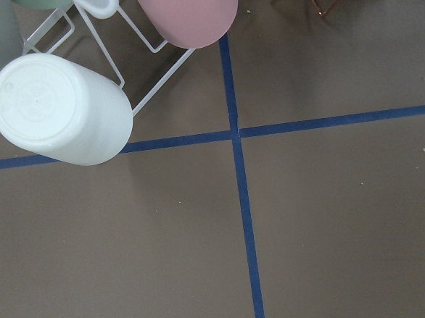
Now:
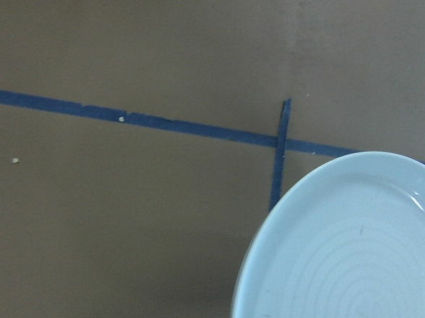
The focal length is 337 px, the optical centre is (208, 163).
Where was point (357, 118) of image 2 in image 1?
out of view
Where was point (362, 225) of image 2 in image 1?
out of view
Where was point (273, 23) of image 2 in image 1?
out of view
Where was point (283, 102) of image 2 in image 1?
out of view
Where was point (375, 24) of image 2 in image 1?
out of view
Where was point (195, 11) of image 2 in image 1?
out of view
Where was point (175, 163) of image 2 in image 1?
out of view
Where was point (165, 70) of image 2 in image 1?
out of view
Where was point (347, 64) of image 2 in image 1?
out of view
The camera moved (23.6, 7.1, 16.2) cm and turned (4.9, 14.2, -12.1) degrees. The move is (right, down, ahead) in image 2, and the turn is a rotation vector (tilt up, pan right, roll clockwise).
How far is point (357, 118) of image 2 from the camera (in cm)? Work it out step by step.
In image 1: out of view, so can't triangulate
Depth by eye ~ 30.6 cm
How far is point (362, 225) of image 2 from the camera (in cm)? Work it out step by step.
In image 1: out of view, so can't triangulate
Depth by eye ~ 20.1 cm
